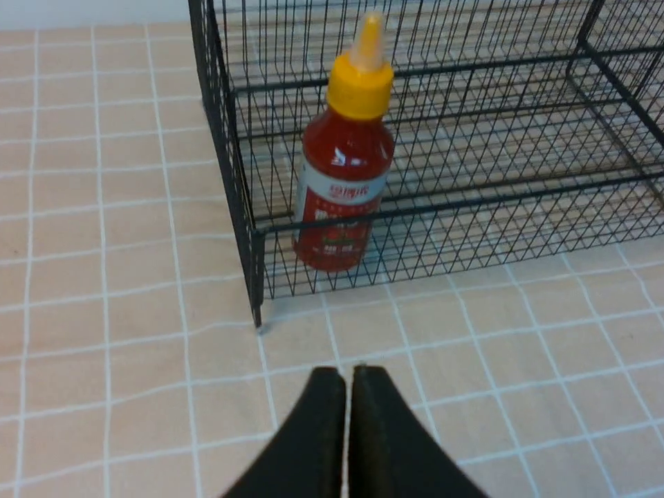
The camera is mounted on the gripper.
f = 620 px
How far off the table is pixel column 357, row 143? 146 mm
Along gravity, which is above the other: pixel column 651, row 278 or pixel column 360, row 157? pixel column 360, row 157
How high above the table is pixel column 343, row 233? 81 mm
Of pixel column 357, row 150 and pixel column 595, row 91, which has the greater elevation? pixel column 357, row 150
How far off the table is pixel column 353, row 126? 154 mm
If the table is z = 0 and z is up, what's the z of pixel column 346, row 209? 105 mm
